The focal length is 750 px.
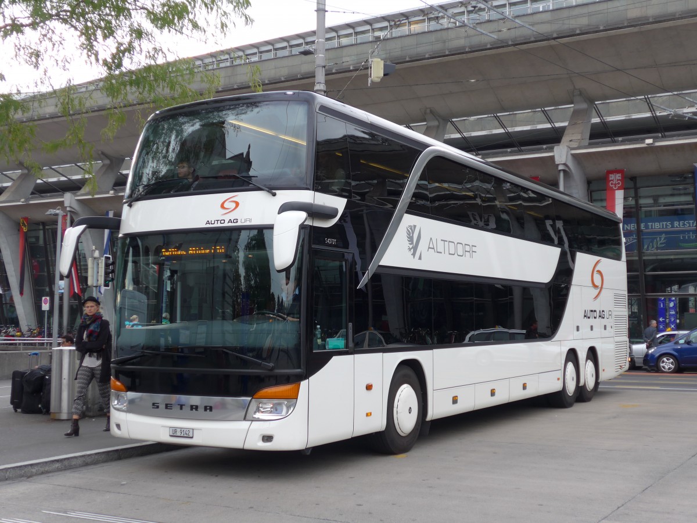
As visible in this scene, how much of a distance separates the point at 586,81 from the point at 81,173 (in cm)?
2889

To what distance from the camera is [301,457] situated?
31.2 feet

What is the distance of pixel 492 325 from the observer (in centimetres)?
1208

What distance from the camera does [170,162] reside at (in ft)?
28.4

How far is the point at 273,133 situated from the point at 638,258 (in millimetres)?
29426

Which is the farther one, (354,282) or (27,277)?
(27,277)

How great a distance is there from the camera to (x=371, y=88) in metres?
32.2

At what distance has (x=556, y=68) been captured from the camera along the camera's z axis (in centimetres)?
2919

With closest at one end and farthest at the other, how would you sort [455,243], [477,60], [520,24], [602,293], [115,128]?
[455,243] → [115,128] → [602,293] → [520,24] → [477,60]

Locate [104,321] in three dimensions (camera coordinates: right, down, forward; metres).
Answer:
(-3.49, 0.86, 10.77)

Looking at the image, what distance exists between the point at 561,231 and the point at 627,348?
18.0ft

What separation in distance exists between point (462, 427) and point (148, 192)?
22.2 feet

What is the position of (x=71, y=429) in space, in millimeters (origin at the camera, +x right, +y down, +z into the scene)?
(-3824, 2319, 10398)

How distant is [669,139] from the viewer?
97.3 feet

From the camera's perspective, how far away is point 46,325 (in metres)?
37.3

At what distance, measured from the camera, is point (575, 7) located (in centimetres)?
2733

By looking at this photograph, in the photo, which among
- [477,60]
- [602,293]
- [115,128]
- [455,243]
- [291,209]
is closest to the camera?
[291,209]

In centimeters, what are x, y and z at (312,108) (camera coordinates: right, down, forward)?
(-40, -169, 834)

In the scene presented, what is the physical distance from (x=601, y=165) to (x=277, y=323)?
2714 centimetres

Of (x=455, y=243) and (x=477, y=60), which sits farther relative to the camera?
(x=477, y=60)

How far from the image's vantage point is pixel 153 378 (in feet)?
26.9

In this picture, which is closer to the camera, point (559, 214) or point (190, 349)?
point (190, 349)

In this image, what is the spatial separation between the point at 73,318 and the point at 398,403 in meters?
44.6
